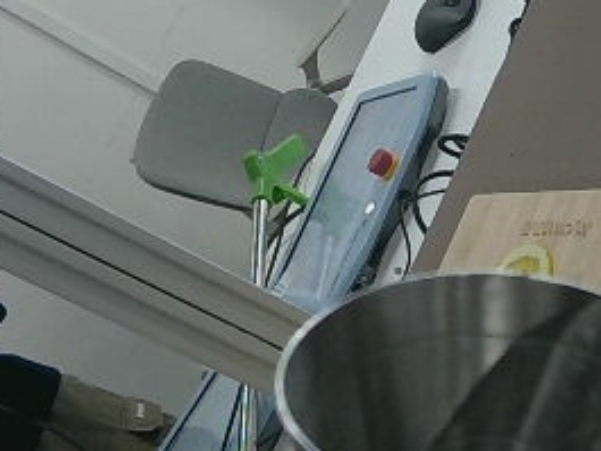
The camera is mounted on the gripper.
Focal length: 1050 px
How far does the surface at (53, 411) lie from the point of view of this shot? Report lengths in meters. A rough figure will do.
~1.7 m.
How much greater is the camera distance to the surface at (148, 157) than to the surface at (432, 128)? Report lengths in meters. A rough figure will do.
~0.9 m.
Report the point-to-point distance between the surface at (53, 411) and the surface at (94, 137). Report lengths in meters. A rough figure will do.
~1.0 m.
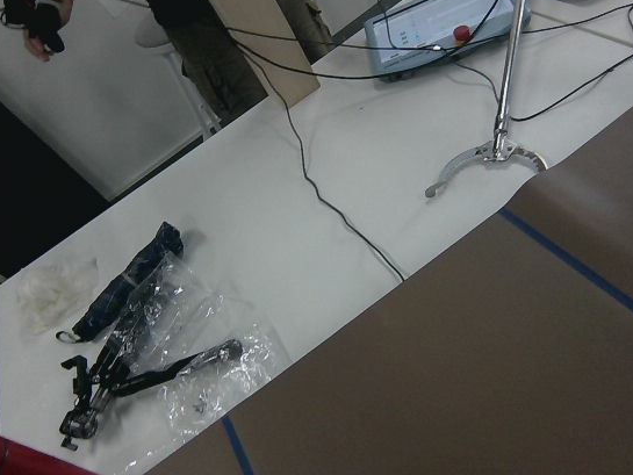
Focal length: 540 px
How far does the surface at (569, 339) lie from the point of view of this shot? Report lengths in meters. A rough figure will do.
~0.5 m.
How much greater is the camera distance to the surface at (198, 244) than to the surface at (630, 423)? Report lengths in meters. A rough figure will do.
~0.5 m.
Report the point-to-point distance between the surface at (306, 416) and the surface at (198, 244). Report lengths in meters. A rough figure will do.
~0.5 m.
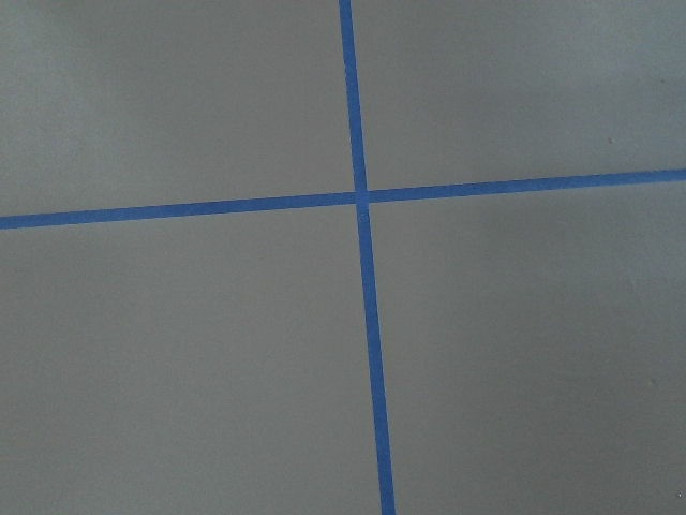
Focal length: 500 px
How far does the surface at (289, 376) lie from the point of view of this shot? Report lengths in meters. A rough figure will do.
~0.4 m.
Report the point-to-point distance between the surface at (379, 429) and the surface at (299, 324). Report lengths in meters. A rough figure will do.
~0.1 m.
